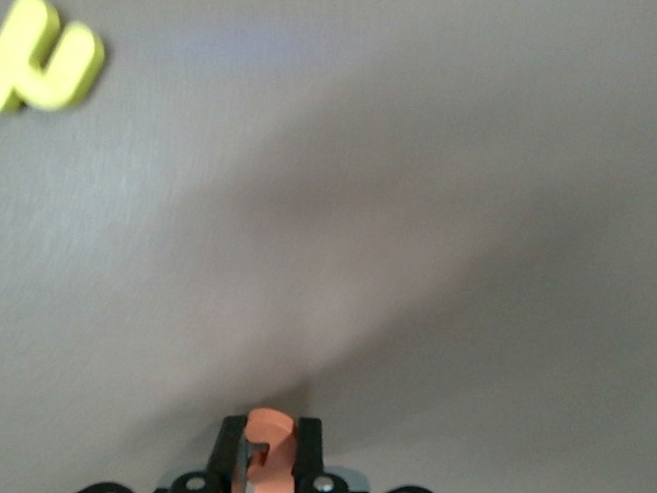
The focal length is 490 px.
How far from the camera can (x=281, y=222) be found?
6.05 inches

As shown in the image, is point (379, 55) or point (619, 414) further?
point (619, 414)

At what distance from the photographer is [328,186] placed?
15.3 cm

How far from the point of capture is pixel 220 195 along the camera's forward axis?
0.151 meters

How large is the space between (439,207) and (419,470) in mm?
91

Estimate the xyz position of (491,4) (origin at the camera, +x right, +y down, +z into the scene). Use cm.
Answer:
(4.7, -7.1, 14.8)

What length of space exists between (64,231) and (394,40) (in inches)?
4.58

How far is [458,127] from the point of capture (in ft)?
0.501

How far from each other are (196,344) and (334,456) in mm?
61

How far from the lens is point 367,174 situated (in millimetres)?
153

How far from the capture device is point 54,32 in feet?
0.454

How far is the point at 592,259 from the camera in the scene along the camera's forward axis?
0.529 ft

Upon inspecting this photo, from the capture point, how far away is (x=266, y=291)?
15.6 cm

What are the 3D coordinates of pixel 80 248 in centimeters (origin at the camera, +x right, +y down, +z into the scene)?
(-7.8, 0.1, 15.1)

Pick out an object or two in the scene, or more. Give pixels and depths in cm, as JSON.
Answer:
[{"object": "orange letter", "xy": [267, 423], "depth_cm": 14.6}]
